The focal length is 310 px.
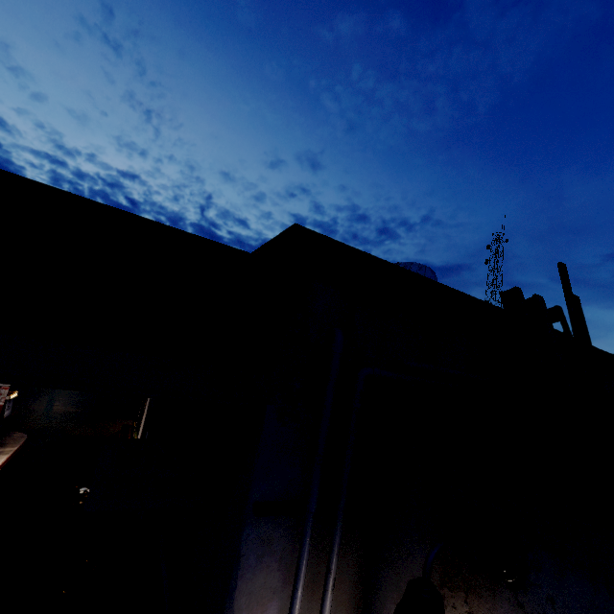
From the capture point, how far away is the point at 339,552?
1.72 m

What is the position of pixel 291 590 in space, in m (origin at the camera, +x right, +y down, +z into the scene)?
(-0.09, 1.57, 1.70)

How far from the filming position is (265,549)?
5.40 ft

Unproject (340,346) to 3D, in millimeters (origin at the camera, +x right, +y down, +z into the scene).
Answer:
(194, 233, 1796)

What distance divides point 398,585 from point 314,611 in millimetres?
506

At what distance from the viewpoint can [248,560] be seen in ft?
5.25

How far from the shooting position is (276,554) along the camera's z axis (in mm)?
1674

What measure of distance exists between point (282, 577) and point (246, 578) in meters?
0.22

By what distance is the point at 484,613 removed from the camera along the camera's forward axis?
136 cm

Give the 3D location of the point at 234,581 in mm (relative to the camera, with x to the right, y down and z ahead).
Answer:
(-368, 1396, 1560)

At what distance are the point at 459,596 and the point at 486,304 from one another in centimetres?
197

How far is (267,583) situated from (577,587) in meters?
1.38

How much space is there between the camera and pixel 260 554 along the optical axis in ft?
5.35

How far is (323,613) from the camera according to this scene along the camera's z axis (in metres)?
1.66

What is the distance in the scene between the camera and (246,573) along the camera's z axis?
1.59 m

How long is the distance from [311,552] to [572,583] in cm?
121

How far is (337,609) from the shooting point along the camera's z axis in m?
1.83
